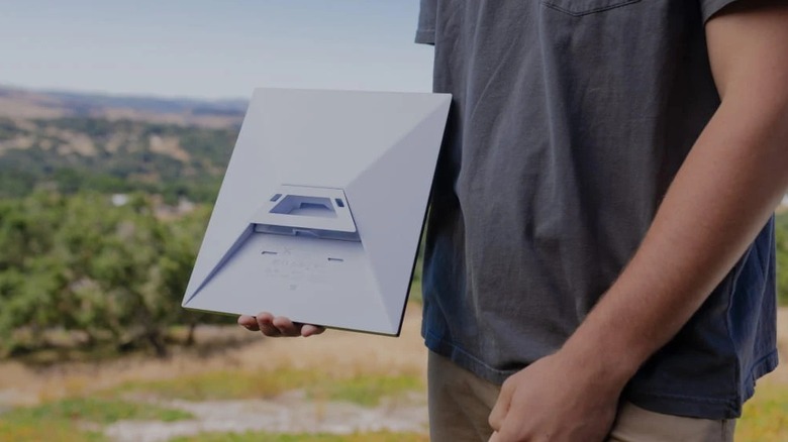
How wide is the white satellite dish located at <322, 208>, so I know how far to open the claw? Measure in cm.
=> 29
